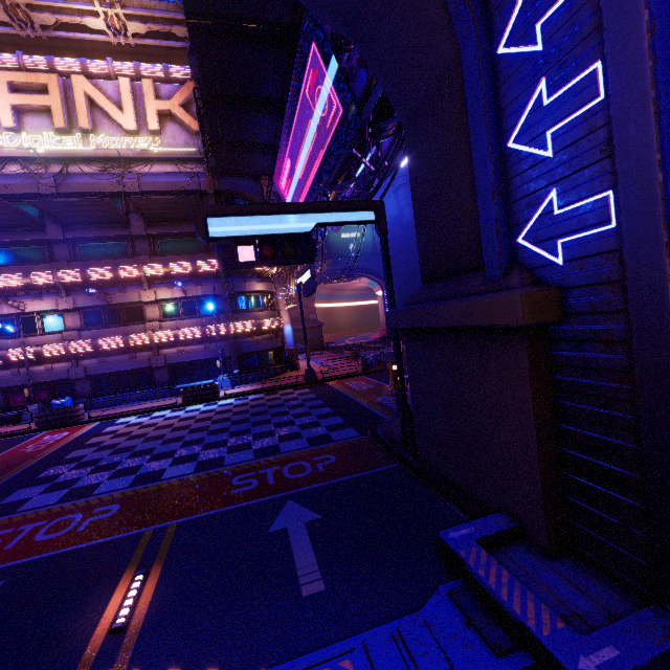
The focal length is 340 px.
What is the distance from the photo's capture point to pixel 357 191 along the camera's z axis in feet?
59.7

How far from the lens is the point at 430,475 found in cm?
783

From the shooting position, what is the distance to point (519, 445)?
17.1 ft

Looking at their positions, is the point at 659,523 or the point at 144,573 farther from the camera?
the point at 144,573

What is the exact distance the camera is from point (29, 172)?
21781mm

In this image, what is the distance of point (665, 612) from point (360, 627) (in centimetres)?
346

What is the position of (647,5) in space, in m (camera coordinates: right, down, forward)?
(2.94, -3.10, 3.15)

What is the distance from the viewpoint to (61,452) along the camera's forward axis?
1420 centimetres

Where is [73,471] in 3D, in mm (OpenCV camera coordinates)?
(-9137, 4779, 11719)

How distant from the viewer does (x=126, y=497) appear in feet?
30.0

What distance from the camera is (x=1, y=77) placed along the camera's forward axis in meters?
20.2

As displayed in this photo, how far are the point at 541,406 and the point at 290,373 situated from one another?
80.1ft

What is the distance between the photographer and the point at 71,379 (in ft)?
74.4

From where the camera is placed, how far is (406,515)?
6.73 m

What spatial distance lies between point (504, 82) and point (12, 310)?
29.0 meters

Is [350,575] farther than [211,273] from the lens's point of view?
No

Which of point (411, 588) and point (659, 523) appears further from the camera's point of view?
point (411, 588)

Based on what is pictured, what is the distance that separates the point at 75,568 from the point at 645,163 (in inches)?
416

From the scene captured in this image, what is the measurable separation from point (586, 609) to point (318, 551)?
12.8 ft

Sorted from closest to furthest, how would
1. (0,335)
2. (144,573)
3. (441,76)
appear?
1. (144,573)
2. (441,76)
3. (0,335)

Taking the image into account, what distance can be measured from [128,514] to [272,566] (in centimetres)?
470

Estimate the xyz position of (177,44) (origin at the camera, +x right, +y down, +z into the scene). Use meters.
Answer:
(-10.62, -19.58, 22.58)

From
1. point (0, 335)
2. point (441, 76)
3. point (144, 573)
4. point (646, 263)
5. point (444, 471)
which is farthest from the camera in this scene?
point (0, 335)
